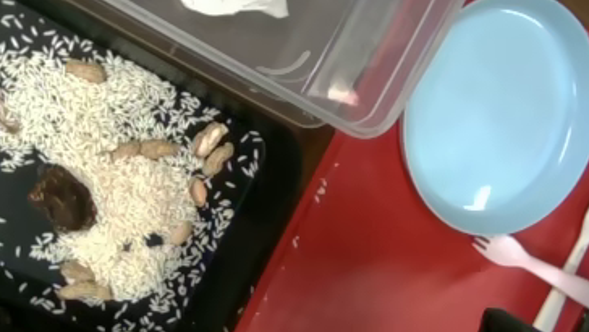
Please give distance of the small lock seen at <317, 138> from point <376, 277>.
I can't see the small lock here.
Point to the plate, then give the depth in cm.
<500, 114>, 42.7 cm
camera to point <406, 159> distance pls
38.9 cm
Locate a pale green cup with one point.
This photo doesn't show any pale green cup.
